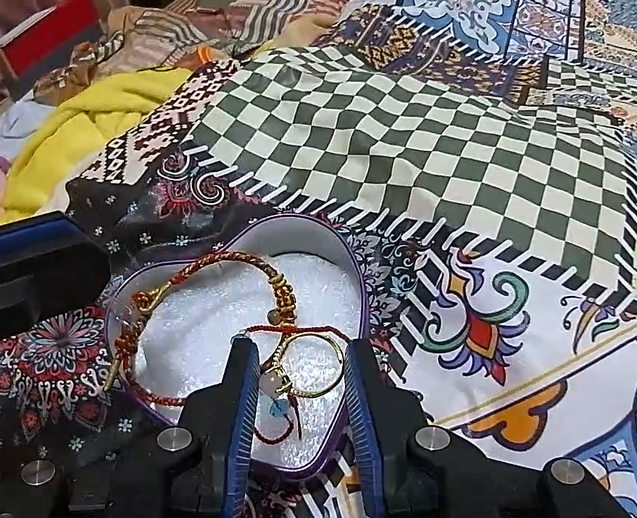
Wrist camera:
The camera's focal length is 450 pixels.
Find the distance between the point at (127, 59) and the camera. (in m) 0.68
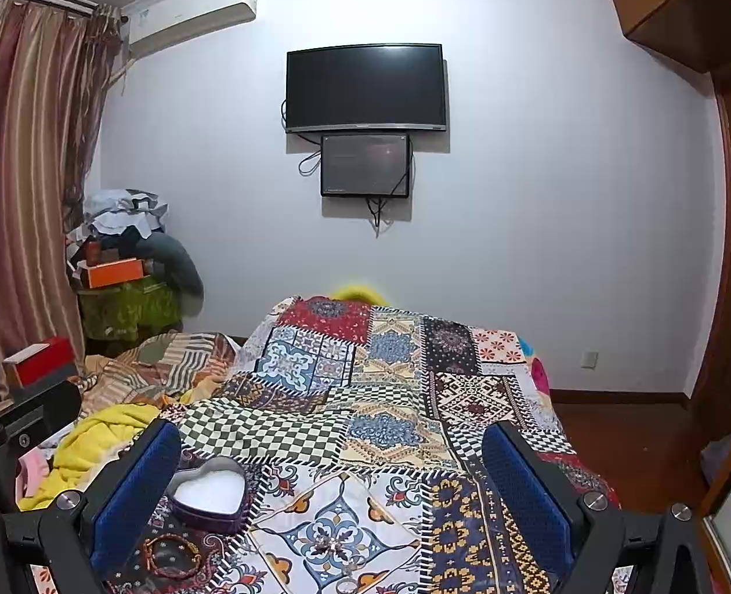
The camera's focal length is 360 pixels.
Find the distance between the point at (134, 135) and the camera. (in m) 1.68
